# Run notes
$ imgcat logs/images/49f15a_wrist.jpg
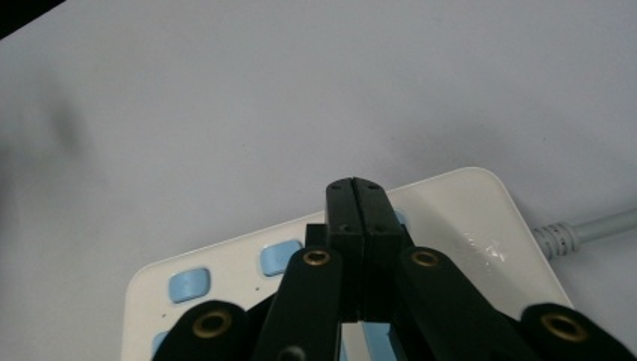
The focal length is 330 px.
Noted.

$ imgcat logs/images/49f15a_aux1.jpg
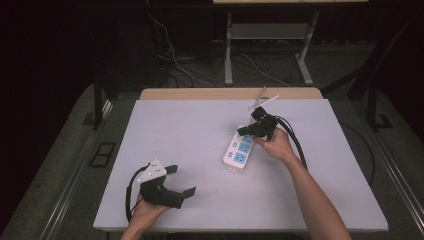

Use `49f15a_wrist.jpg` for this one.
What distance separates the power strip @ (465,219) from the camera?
Roughly 120 millimeters from the viewpoint.
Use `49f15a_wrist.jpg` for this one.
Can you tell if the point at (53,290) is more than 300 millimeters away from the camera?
No.
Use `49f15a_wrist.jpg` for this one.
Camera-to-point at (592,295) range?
That's 124 millimeters.
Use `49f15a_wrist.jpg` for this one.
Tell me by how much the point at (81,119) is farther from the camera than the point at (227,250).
by 117 millimeters
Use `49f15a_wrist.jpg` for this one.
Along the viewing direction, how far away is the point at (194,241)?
That's 181 millimeters.
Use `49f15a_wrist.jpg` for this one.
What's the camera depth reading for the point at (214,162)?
202 millimeters or so.
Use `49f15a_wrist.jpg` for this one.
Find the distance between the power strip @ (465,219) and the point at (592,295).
~60 millimeters
